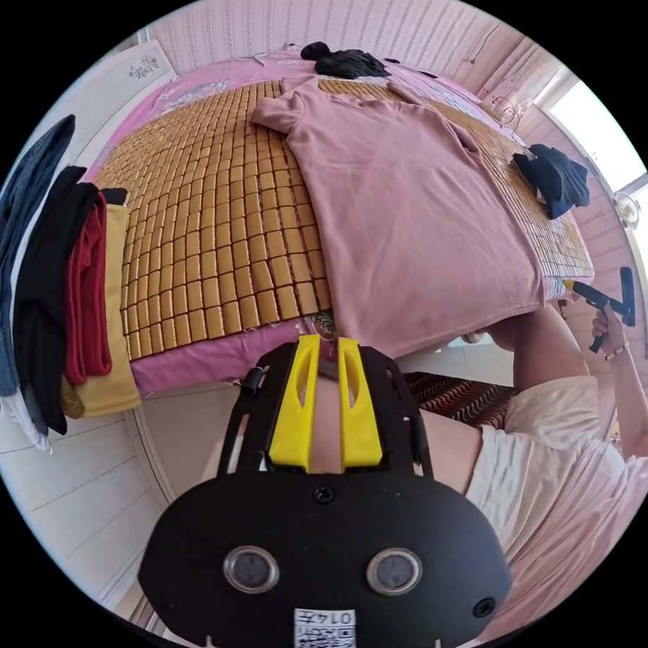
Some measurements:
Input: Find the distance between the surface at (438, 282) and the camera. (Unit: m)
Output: 0.279 m
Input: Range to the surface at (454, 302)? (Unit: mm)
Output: 283 mm
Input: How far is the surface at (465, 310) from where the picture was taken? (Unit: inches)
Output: 11.4 in
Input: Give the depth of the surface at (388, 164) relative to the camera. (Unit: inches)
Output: 12.1 in
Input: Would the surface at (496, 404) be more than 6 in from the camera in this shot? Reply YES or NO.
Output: YES
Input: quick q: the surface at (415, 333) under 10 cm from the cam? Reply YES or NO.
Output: NO
